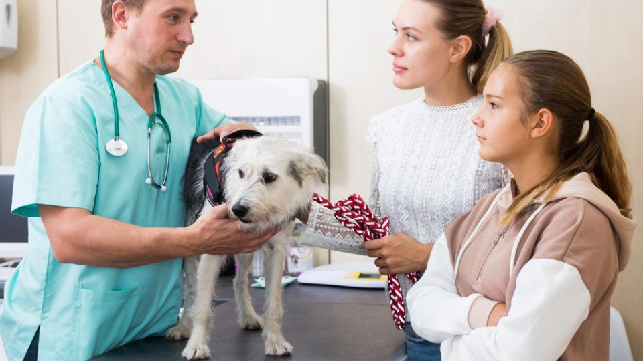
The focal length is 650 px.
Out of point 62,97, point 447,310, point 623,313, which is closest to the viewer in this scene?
point 447,310

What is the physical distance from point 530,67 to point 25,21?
2464 millimetres

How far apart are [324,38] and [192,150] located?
1.11 meters

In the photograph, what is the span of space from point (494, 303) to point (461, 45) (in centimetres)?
72

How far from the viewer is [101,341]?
1.54m

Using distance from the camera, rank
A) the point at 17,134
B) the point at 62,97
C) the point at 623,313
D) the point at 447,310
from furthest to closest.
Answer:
the point at 17,134
the point at 623,313
the point at 62,97
the point at 447,310

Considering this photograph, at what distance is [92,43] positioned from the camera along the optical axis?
114 inches

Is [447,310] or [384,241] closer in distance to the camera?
[447,310]

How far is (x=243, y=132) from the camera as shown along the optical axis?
1668 mm

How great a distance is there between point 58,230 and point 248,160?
1.46ft

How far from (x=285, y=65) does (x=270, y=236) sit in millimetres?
1294

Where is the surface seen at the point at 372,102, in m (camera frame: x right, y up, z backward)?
(0.20, 0.31, -2.60)

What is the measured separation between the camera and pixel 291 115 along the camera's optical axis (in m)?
2.54

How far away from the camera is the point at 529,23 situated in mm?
2387

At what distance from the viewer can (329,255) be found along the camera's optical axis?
8.93 ft

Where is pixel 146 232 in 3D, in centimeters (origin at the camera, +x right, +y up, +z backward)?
(-38, -11, -141)

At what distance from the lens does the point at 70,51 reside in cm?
290

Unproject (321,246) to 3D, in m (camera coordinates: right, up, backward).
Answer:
(0.00, -0.17, -1.65)

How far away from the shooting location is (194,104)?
1841 mm

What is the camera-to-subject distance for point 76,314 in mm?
1497

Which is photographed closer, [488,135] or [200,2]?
[488,135]

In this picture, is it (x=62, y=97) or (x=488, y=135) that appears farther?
(x=62, y=97)

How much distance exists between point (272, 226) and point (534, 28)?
4.59ft
